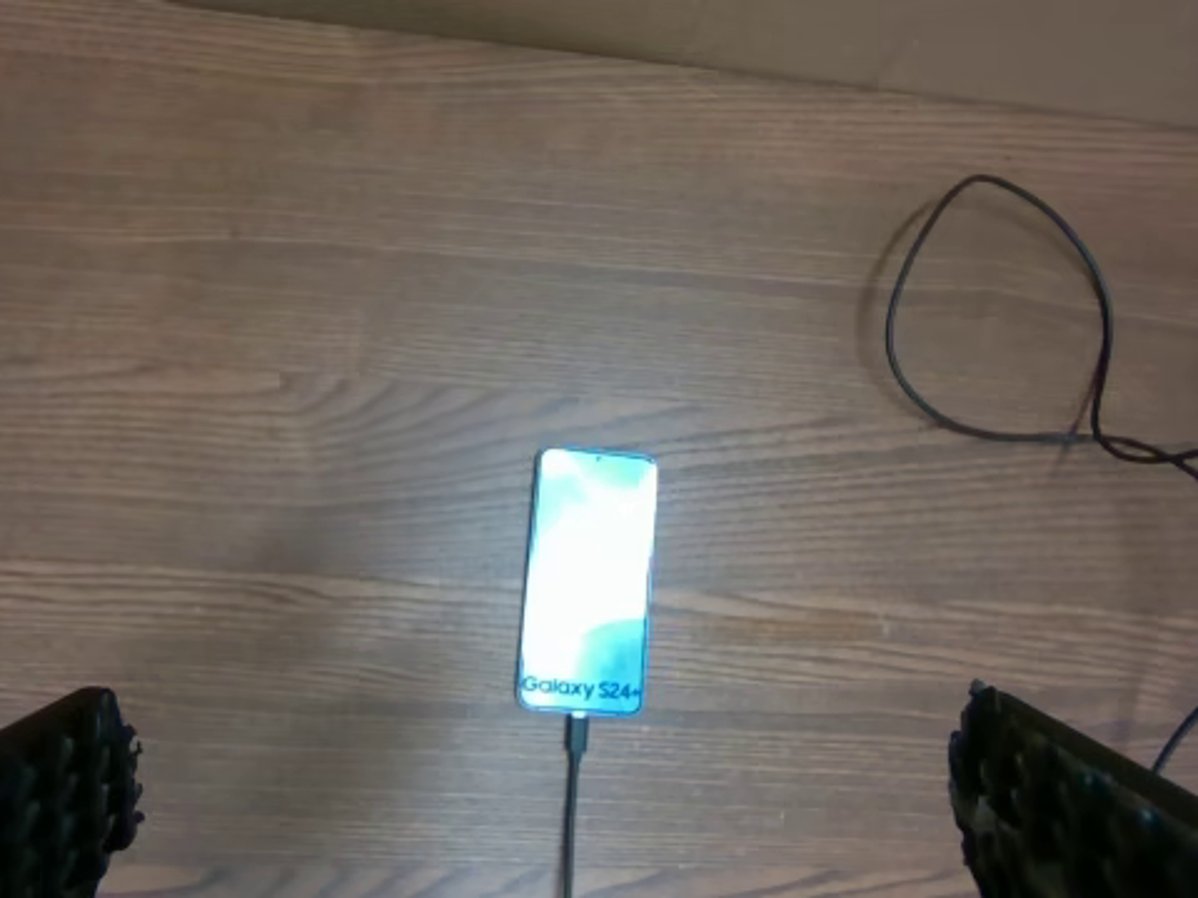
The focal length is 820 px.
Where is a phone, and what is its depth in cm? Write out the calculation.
Location: (587, 572)
Edges: (577, 711), (601, 452)
Span in the image = sqrt((601 - 577)^2 + (711 - 452)^2) = 260 px
Actual span: about 15.6 cm
Distance = focal length * actual span / span in the image = 820 * 15.6 / 260 = 49.2 cm
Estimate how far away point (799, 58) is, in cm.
57.4
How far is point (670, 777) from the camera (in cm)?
48.3
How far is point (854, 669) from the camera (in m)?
0.511
